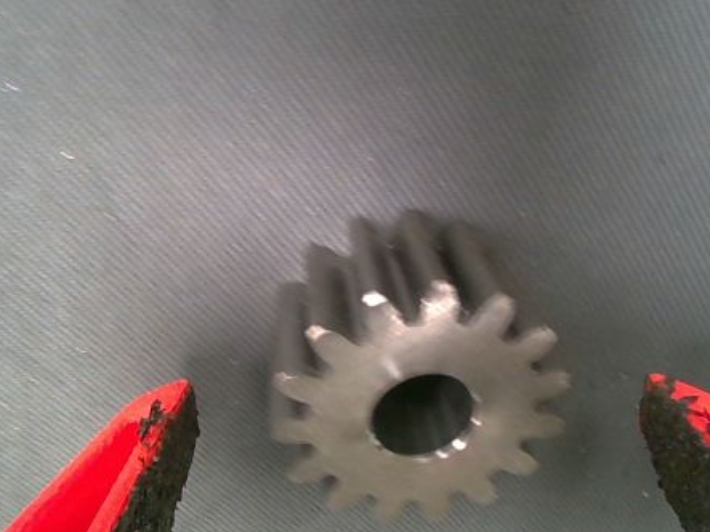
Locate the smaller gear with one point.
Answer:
(414, 383)

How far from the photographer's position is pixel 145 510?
7.9 cm

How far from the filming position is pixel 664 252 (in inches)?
4.30

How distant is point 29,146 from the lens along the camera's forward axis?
9.0cm

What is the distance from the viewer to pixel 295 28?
3.38 inches

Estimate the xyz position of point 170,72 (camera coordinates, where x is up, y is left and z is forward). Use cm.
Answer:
(2.8, 2.6, 8.7)

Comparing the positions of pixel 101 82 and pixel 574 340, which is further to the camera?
pixel 574 340

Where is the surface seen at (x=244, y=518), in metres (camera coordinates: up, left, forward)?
(-0.052, 0.023, 0.130)

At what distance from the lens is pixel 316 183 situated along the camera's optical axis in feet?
0.318

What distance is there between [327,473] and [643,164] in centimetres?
7.1

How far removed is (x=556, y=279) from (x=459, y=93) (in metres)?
0.039

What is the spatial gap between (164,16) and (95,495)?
2.48 inches

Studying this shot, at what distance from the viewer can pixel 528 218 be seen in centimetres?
10.4

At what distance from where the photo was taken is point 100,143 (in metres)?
0.091

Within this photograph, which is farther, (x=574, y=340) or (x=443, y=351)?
(x=574, y=340)

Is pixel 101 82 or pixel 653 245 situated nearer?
pixel 101 82

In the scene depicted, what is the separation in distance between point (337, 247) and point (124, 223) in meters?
0.034

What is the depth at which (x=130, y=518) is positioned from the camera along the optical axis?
73 mm
